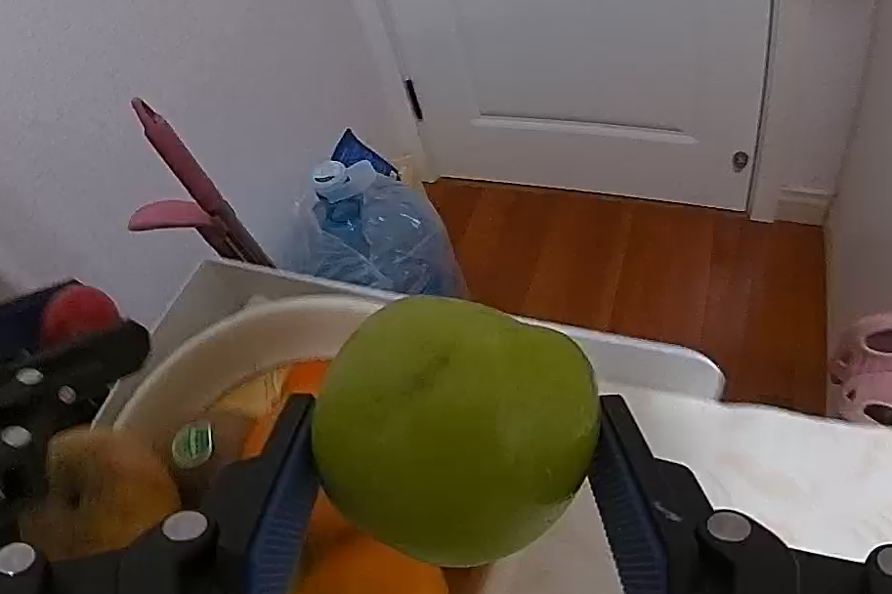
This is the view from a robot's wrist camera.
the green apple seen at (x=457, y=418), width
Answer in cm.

5 centimetres

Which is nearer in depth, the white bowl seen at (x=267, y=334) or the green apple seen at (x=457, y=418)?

the green apple

